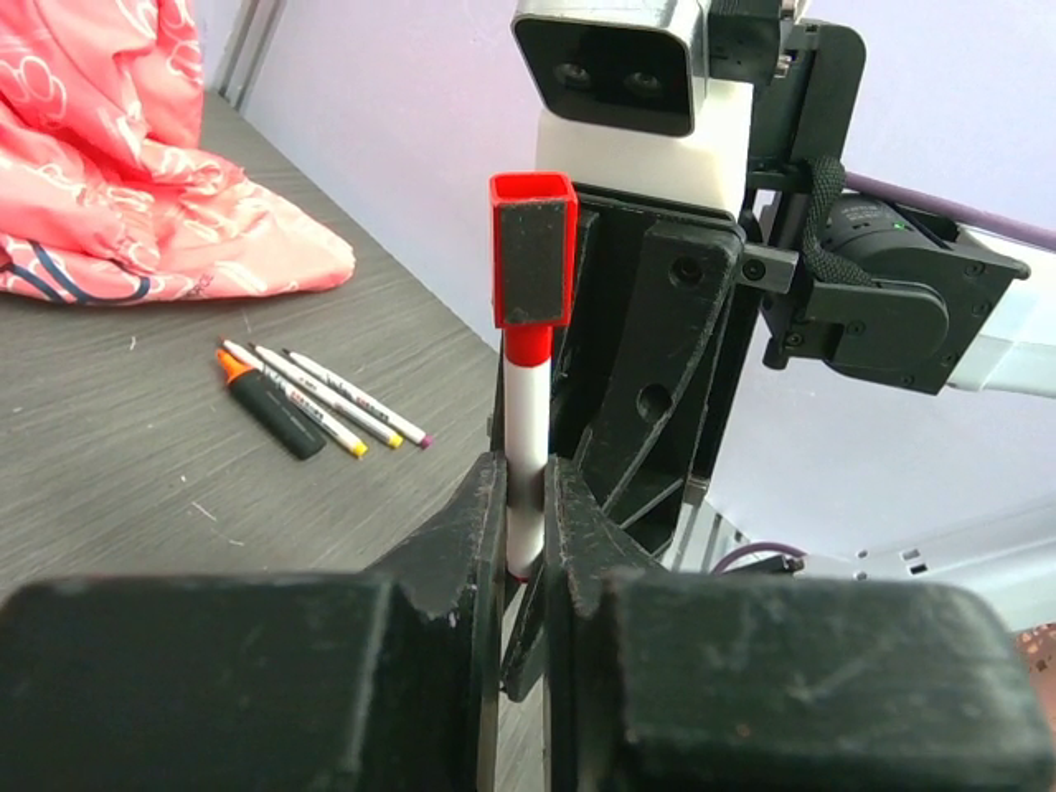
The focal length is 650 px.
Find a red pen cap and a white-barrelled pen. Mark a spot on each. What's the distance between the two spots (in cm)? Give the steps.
Red pen cap: at (533, 205), depth ≈ 9.9 cm
White-barrelled pen: at (273, 358), depth ≈ 48.0 cm
Difference across the image ≈ 19.1 cm
Depth difference = 48.0 - 9.9 = 38.1 cm
Total distance = √(difference across the image² + depth difference²) = √(19.1² + 38.1²) = 42.6 cm
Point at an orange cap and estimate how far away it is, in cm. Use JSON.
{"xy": [233, 367], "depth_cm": 44.8}
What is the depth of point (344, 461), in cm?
46.4
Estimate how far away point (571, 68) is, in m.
0.152
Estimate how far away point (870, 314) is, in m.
0.229
